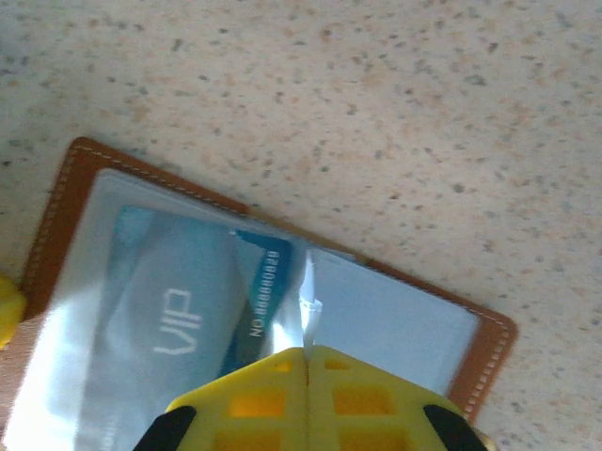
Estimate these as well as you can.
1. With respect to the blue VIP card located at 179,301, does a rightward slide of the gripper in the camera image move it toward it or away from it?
away from it
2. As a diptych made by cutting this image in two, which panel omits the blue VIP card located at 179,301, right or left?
right
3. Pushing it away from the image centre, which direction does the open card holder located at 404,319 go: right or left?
right
